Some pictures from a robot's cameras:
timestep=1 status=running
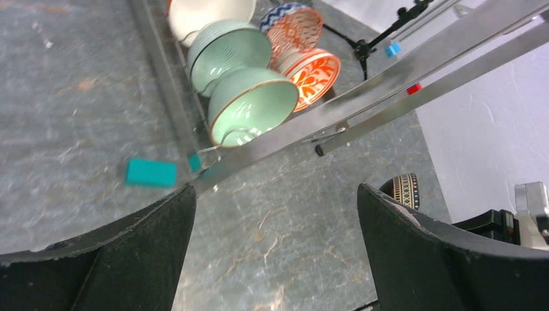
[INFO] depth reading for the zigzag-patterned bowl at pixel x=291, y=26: 39.6 centimetres.
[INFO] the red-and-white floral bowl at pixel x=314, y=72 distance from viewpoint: 40.9 centimetres.
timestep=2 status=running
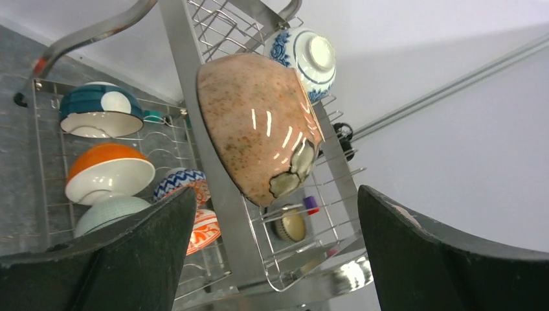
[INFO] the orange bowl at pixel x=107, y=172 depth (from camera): 39.7 centimetres.
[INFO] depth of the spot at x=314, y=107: 43.0 centimetres.
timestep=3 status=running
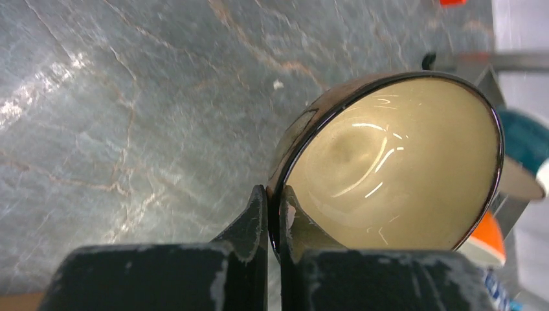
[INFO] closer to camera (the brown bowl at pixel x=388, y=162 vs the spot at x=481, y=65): The brown bowl at pixel x=388, y=162.
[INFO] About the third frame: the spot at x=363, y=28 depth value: 28.9 centimetres.
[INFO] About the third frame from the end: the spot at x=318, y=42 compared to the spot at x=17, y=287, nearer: The spot at x=17, y=287.
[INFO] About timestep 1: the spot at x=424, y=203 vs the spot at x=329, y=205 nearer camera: The spot at x=329, y=205.
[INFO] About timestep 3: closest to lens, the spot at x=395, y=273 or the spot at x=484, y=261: The spot at x=395, y=273.
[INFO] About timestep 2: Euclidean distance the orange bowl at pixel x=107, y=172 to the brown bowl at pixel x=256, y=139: 31.9 centimetres.
